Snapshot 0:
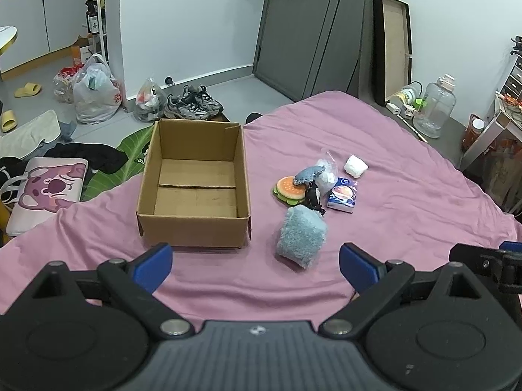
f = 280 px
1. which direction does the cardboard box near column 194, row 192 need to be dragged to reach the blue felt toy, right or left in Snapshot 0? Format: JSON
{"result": "right"}
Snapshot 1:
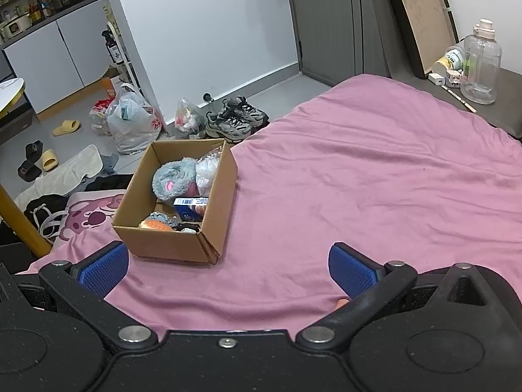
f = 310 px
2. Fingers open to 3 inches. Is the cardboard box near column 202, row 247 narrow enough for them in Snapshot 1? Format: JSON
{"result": false}
